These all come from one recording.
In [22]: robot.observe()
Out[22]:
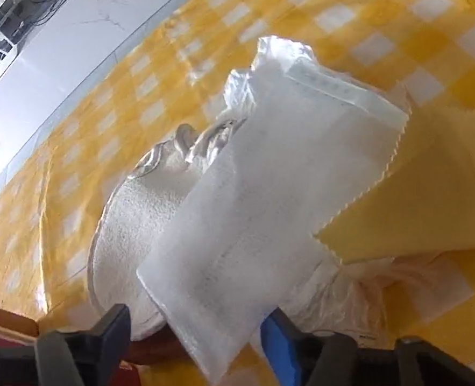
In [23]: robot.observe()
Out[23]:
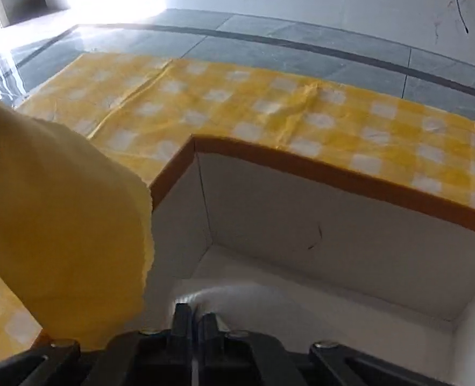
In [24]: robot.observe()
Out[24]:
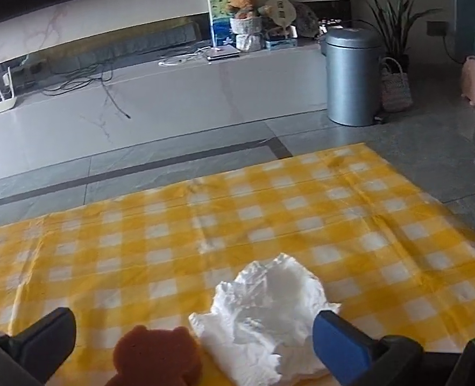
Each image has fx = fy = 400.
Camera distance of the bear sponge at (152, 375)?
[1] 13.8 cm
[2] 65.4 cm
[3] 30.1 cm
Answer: [3]
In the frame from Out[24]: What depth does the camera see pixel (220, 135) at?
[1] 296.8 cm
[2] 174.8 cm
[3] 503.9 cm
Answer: [2]
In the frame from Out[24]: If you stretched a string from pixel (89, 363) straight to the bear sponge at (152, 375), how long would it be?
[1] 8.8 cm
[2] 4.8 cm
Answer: [1]
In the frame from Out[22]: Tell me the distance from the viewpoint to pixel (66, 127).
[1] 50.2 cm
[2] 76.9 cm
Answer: [1]
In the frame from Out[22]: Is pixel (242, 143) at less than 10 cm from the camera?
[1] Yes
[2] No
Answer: [2]
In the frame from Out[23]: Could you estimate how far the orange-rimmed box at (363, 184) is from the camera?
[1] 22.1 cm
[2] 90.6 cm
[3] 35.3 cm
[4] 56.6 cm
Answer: [1]
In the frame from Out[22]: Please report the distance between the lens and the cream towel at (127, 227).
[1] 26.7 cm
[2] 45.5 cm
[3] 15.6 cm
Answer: [1]
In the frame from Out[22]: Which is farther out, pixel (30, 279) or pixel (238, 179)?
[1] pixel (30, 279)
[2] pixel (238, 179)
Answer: [1]
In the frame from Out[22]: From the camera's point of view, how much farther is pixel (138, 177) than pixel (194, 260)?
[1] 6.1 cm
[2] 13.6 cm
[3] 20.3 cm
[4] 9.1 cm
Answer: [4]
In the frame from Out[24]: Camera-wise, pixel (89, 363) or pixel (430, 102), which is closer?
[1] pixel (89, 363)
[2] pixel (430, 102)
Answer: [1]
